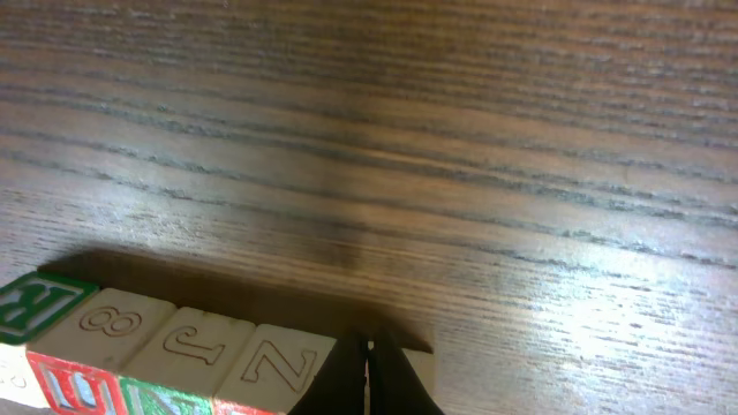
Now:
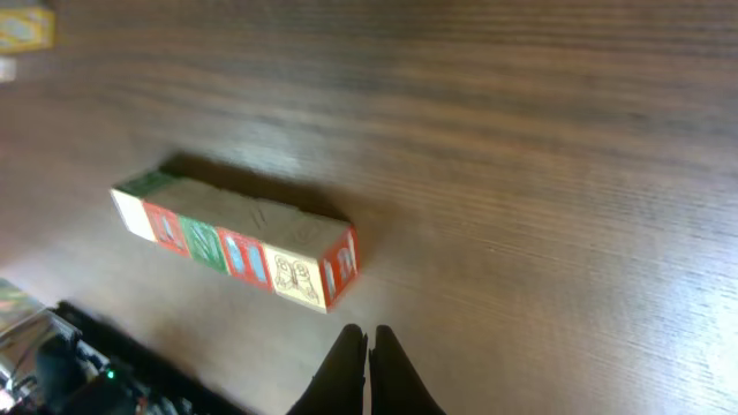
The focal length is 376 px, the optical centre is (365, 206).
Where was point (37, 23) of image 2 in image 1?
out of view
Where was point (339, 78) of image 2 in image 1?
[417, 162]
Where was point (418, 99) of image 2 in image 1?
[545, 199]
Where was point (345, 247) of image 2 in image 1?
hidden
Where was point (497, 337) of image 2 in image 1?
out of view
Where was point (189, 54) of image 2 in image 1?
[116, 99]
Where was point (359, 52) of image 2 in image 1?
[462, 128]
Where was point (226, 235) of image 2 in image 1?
[196, 403]
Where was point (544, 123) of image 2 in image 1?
[725, 240]
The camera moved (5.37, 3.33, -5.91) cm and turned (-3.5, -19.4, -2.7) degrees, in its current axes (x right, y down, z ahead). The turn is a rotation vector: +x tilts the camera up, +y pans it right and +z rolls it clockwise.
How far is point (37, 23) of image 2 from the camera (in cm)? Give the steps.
Match in image 1: out of view, so can't triangulate
Depth ≈ 21.5 cm
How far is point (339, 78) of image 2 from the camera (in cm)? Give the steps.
Match in image 1: (417, 162)
Lens distortion: small
Corrected for the turn = (417, 162) rotated by (3.5, 19.4, 2.7) degrees = (563, 138)
Parallax in x = 563 - 339 = 224 px
Pixels from centre = 563 - 365 = 198 px
Depth = (focal length * move right - pixels from centre * move ahead) / parallax = (376 * 5.37 - 198 * (-5.91)) / 224 = (2019.12 - (-1170.18)) / 224 = 3189.3 / 224 = 14.2 cm
